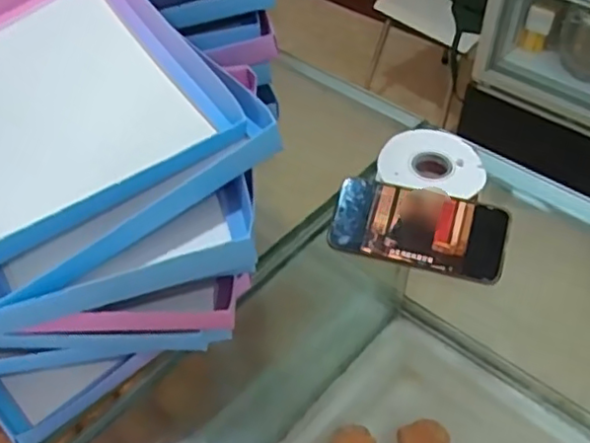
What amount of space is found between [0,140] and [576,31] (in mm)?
1633

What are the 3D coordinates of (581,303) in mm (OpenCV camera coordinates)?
(687, 196, 1542)

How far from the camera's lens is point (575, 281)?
1541 millimetres

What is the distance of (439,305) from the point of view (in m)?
1.617

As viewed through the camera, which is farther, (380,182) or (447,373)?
(447,373)

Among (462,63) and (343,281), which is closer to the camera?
(343,281)

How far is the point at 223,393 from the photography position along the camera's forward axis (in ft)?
2.681

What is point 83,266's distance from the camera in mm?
427

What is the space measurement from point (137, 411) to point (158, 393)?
0.035 metres

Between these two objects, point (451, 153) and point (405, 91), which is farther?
point (405, 91)

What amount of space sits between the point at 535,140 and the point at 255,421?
1.457m

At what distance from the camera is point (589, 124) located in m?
1.789

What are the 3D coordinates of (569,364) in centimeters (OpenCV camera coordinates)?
(66.3, 34.5, 155.1)

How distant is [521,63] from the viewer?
1.843 m

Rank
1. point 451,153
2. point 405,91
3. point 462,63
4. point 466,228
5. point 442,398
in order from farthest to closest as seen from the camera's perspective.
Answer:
1. point 405,91
2. point 462,63
3. point 442,398
4. point 451,153
5. point 466,228

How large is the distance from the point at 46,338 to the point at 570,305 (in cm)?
138.3

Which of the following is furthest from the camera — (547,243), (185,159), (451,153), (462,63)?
(462,63)

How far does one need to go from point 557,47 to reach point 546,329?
0.831m

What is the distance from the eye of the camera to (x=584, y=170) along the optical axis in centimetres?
185.0

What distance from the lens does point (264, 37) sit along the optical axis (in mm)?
609

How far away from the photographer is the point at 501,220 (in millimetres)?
599

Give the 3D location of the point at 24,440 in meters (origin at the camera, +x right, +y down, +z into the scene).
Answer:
(-0.200, 0.161, 0.473)

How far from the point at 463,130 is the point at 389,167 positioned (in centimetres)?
147.1
